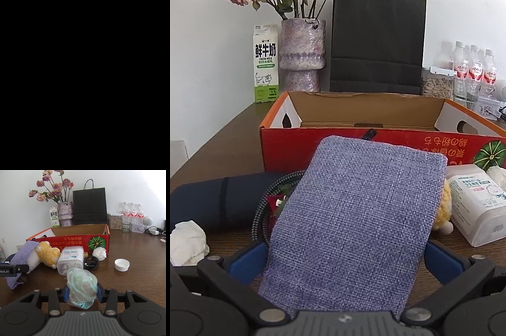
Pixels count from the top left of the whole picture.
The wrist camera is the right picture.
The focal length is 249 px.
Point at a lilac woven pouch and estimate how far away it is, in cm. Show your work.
Location: (357, 221)
Endpoints: (280, 215), (424, 248)
Size in pixels = √((424 - 280)² + (248 - 215)²) = 148 px
True size ≈ 9.2 cm
Distance from the camera = focal length · true size / size in pixels = 249 · 9.2 / 148 = 15.5 cm
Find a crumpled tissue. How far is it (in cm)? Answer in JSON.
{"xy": [179, 243], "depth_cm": 16.2}
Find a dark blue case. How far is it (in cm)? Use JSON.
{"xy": [221, 201], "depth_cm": 21.0}
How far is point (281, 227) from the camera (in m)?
0.153
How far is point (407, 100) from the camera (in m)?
0.475
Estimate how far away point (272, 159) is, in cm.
26.9
